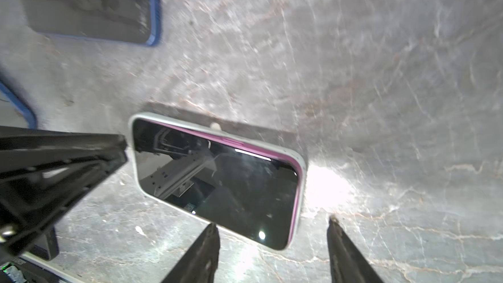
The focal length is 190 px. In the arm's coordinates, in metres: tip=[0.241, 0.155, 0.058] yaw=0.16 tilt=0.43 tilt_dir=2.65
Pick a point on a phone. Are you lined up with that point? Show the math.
Phone: at (231, 179)
Going straight down, the gripper lands at: (290, 189)
Error right in the image ≈ -0.046 m
Error up in the image ≈ 0.000 m
Image right, in the arm's axes = (cos(yaw), sin(yaw)) = (cos(0.16), sin(0.16)) = (0.987, 0.159)
Image up, in the arm's axes = (-sin(yaw), cos(yaw)) = (-0.159, 0.987)
Move = error right × image right + error up × image up = -0.046 × (0.987, 0.159) + 0.000 × (-0.159, 0.987) = (-0.045, -0.007) m
Target = tip + move = (0.241, 0.155) + (-0.045, -0.007) = (0.196, 0.148) m
Distance to move = √((-0.045)² + (-0.007)²) = 0.046 m
Lined up (within 0.02 m)? 0.046 ≥ 0.02, so no
